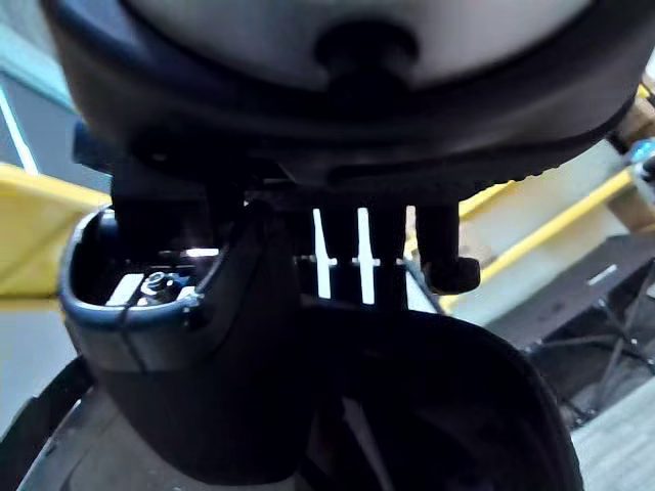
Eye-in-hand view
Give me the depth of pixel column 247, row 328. Around 6.1 cm.
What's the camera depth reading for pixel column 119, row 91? Around 4.9 cm.
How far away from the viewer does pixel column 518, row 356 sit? Around 8.0 cm.
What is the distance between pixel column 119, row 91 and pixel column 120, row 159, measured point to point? Around 1.6 cm.
